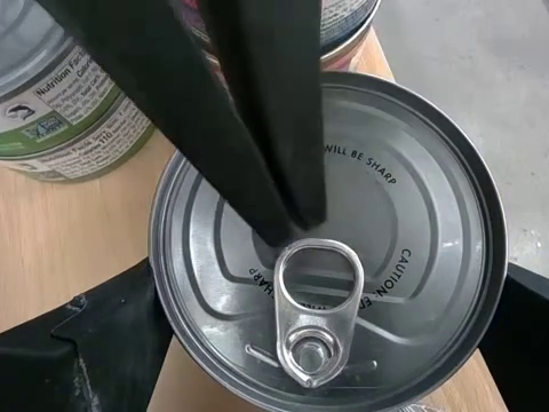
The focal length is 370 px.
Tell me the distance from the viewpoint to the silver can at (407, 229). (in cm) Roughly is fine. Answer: 8
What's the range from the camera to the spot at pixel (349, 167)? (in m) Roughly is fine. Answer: 0.09
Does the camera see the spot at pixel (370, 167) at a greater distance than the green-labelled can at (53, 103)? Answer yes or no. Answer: No
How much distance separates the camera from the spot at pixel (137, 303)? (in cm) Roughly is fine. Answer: 8
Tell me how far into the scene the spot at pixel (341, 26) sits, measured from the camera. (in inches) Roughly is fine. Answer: 5
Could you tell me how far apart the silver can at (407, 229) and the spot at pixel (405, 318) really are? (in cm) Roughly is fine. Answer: 2
